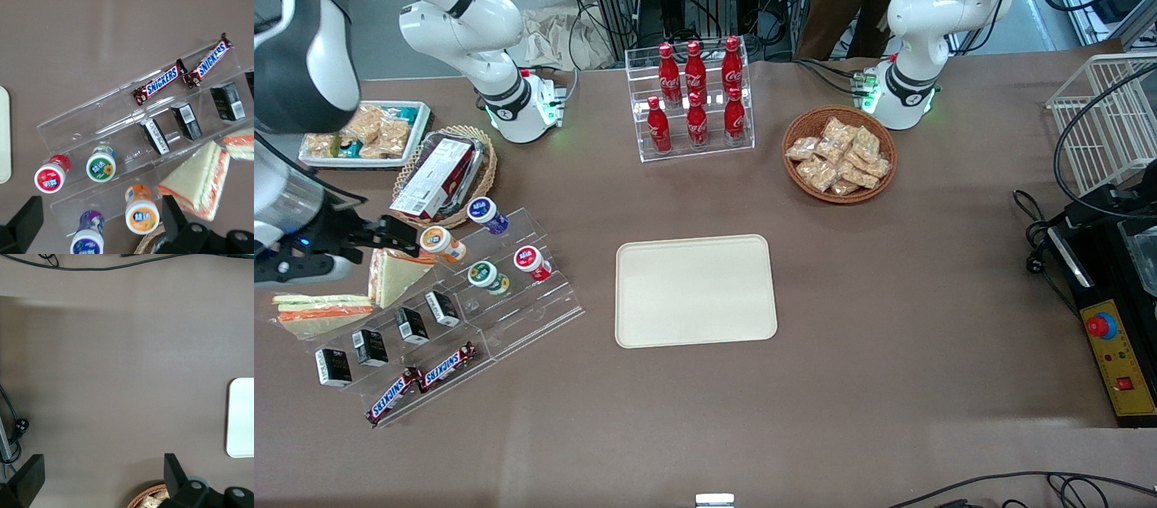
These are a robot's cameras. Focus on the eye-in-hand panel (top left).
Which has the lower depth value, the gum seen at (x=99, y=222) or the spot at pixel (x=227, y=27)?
gum seen at (x=99, y=222)
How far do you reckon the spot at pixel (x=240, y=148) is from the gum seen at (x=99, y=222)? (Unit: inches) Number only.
11.7
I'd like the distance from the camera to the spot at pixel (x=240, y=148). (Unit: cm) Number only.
38.0
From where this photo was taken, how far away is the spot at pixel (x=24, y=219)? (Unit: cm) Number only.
10.8
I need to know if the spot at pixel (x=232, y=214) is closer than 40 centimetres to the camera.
Nope
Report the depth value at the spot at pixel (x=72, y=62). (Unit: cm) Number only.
51.0
